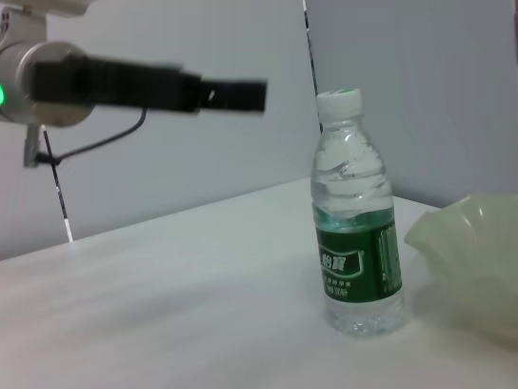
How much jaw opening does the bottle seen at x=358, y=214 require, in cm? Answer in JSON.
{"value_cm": 5.8}
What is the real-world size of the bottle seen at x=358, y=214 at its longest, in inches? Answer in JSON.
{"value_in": 7.0}
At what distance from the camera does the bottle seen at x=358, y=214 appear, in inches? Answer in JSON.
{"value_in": 15.9}
